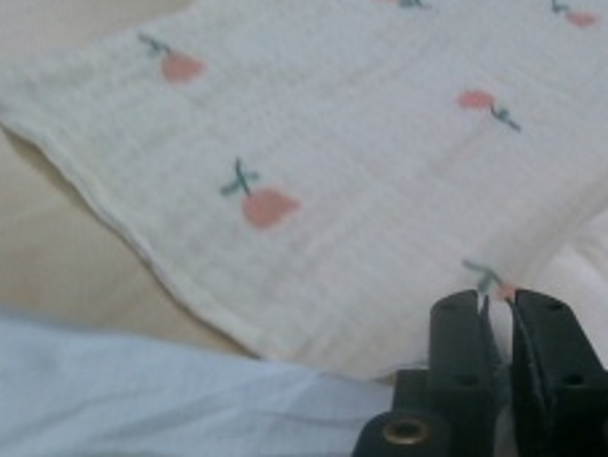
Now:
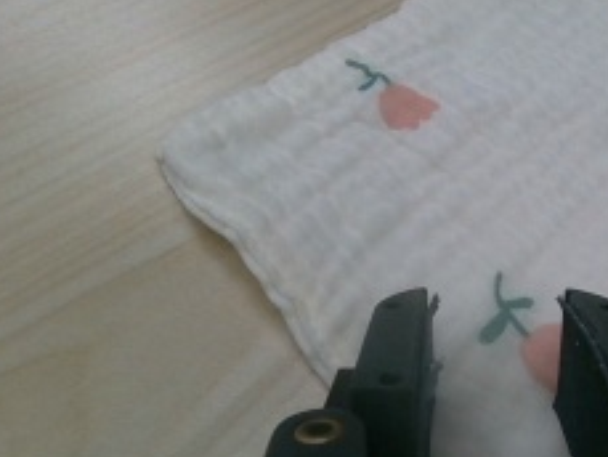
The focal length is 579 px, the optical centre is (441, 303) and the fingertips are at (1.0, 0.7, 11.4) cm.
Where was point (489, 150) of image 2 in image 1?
[241, 95]
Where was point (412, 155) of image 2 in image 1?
[183, 97]
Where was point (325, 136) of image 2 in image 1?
[117, 84]
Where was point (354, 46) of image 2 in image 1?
[147, 29]
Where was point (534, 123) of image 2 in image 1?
[277, 80]
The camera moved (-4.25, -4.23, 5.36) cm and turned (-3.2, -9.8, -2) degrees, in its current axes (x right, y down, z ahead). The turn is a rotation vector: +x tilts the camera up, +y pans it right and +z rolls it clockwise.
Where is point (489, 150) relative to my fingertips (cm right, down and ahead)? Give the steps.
Match in image 1: (241, 95)
Lens distortion: small
Corrected for the turn = (241, 95) rotated by (3.2, 9.8, 2) degrees = (351, 62)
Shift in x = 351 - 489 = -138 px
Pixels from centre = 351 - 441 = -90 px
Depth = (focal length × move right - pixels from centre × move ahead) / shift = (579 × (-4.25) - (-90) × 5.36) / (-138) = (-2460.75 - (-482.4)) / (-138) = -1978.35 / (-138) = 14.3 cm
Right of the camera = (x - centre x) × depth / focal length = (489 - 441) × 14.3 / 579 = 1.2 cm
Down from the camera = (y - centre y) × depth / focal length = (150 - 303) × 14.3 / 579 = -3.8 cm
Offset = (right, down, depth) - fingertips = (1.2, -3.8, 14.3) - (1.0, 0.7, 11.4) = (0.2, -4.5, 2.9) cm
Between the fingers? no
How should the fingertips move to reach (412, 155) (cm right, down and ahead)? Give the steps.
Match in image 1: (183, 97)
Lens distortion: small
Corrected for the turn = (183, 97) rotated by (3.2, 9.8, 2) degrees = (298, 66)
Shift in x = 298 - 412 = -114 px
Pixels from centre = 298 - 441 = -143 px
Depth = (focal length × move right - pixels from centre × move ahead) / shift = (579 × (-4.25) - (-143) × 5.36) / (-114) = (-2460.75 - (-766.48)) / (-114) = -1694.27 / (-114) = 14.9 cm
Right of the camera = (x - centre x) × depth / focal length = (412 - 441) × 14.9 / 579 = -0.7 cm
Down from the camera = (y - centre y) × depth / focal length = (155 - 303) × 14.9 / 579 = -3.8 cm
Offset = (right, down, depth) - fingertips = (-0.7, -3.8, 14.9) - (1.0, 0.7, 11.4) = (-1.7, -4.5, 3.5) cm
Between the fingers? no
